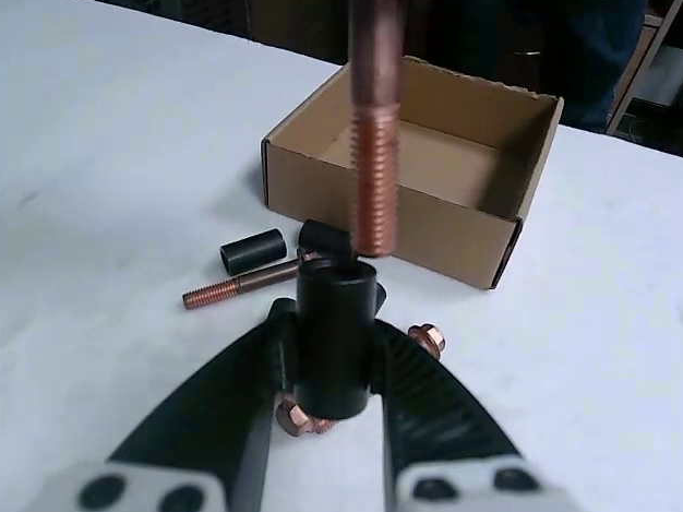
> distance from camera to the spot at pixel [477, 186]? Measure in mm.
Estimated at 368mm.
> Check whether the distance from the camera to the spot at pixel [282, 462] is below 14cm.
No.
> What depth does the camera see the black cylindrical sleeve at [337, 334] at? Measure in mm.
The black cylindrical sleeve at [337, 334] sits about 127mm away.
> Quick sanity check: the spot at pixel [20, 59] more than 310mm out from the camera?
Yes.
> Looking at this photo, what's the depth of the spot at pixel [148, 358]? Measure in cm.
About 23.7cm.
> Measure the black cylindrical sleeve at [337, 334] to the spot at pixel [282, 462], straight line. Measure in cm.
They're about 10.6cm apart.
